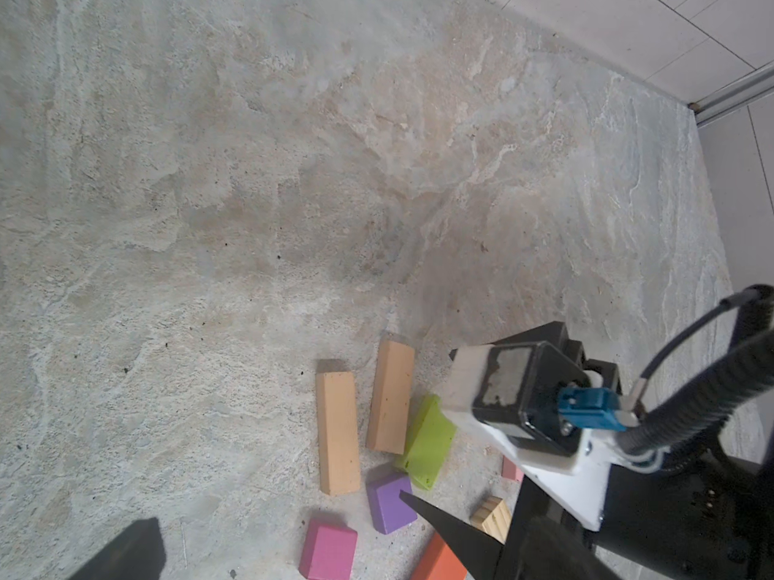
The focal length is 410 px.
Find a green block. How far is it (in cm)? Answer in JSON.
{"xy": [431, 432], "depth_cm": 31.7}
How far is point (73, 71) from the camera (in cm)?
25.8
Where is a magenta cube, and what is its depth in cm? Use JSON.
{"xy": [329, 549], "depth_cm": 26.2}
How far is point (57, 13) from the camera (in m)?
0.260
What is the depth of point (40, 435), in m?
0.218
